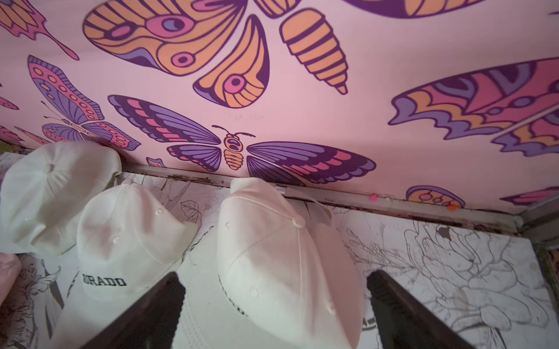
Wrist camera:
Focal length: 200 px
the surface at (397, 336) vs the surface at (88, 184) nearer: The surface at (397, 336).
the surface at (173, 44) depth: 18.8 centimetres.
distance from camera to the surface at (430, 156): 21.3 centimetres.
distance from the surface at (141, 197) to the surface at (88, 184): 19.4 centimetres.
